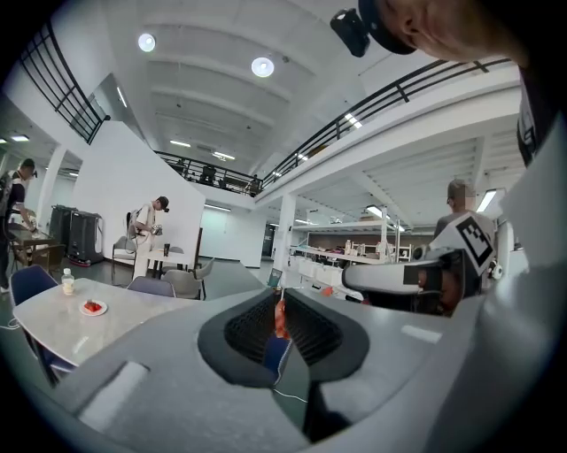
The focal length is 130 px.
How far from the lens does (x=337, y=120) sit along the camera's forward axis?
7.125ft

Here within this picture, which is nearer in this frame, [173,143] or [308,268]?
[308,268]

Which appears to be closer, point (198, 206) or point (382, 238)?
point (382, 238)

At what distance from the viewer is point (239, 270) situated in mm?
4669

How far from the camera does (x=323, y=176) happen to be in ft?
6.73

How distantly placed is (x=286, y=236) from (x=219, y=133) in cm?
631.3

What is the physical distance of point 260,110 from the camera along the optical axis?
4371mm

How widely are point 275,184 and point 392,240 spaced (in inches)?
219.22

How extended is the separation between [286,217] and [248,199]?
2.65 meters

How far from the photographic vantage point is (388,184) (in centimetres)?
226.9

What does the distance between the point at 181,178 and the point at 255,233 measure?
13.304 ft

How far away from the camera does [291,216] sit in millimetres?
2951

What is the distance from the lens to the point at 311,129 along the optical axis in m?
4.80

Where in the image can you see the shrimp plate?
(92, 308)

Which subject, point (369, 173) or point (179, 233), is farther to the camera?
point (179, 233)

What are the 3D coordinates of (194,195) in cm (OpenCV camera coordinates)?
(-210.7, -68.0, 283.6)

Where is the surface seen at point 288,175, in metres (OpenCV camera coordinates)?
(0.130, -1.081, 2.857)

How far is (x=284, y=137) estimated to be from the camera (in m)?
4.29
